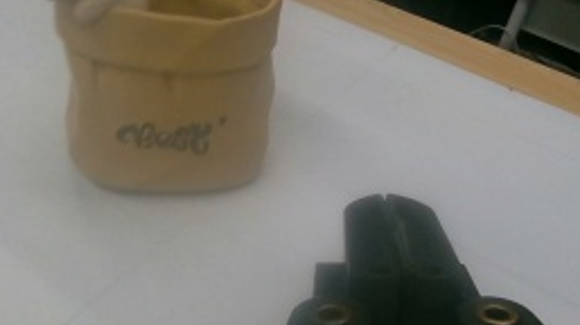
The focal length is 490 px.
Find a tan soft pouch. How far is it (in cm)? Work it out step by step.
Pixel: (170, 62)
Edges: (71, 72), (271, 72)
Size in the image = 271 - 71 = 200 px
Physical size ≈ 6.8 cm
Depth = focal length * physical size / size in the image = 490 * 6.8 / 200 = 16.7 cm
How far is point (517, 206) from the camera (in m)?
0.233
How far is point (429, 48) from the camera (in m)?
0.375
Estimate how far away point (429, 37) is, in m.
0.389
